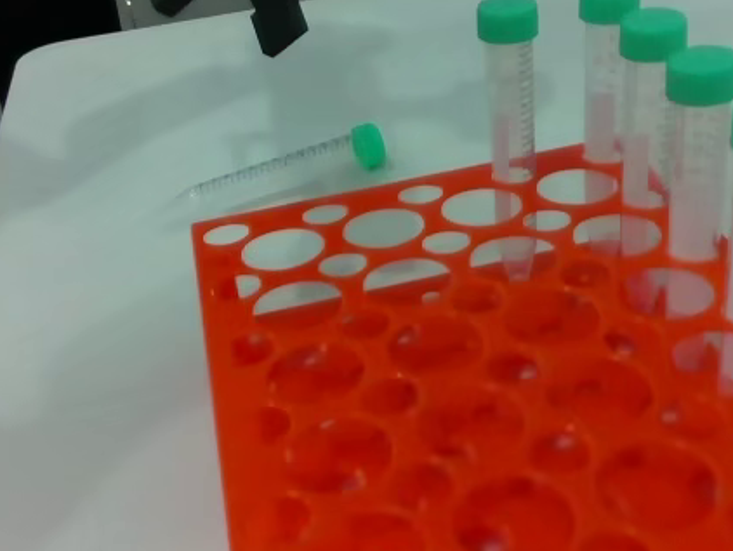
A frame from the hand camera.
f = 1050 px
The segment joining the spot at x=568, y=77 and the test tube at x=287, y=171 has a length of 7 in.
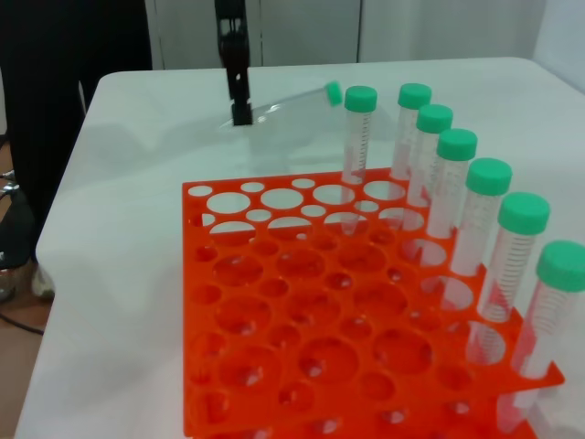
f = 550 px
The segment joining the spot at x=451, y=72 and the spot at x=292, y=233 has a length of 21 in.
